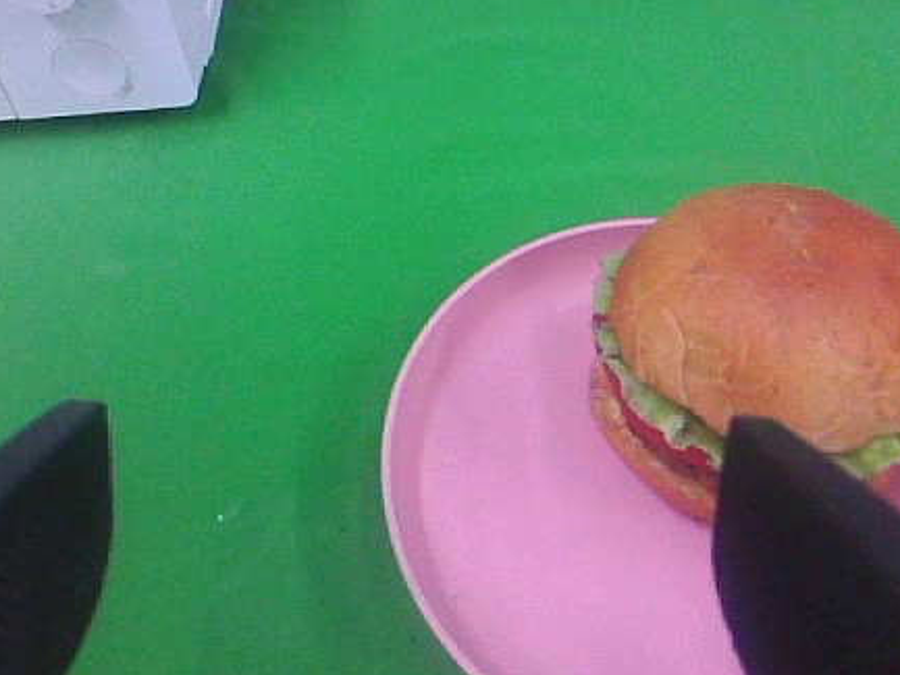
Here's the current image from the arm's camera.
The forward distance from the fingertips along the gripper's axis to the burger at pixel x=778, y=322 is 16.5 centimetres.
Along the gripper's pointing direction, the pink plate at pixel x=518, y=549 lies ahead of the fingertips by 20.4 centimetres.
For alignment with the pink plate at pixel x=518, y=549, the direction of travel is right.
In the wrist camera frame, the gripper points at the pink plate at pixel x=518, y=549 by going down.
